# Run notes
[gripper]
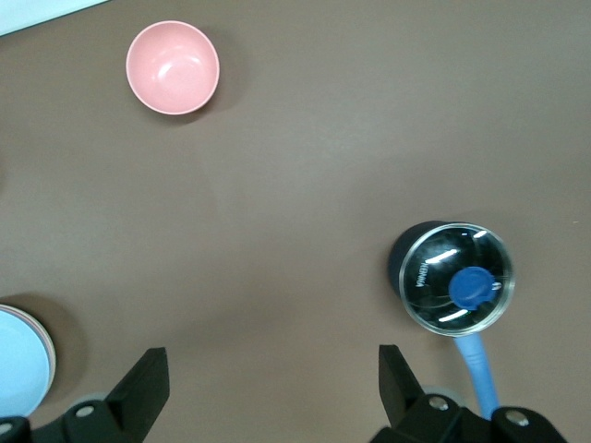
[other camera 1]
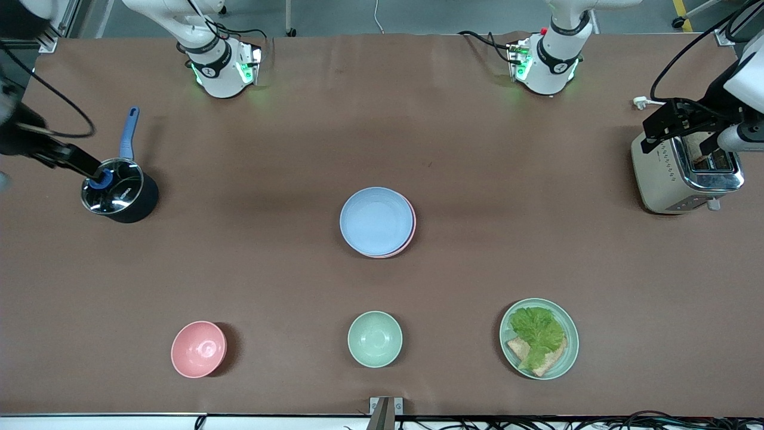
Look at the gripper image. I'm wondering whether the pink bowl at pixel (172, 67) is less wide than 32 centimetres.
yes
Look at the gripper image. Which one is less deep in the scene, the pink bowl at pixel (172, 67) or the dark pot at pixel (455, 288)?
the dark pot
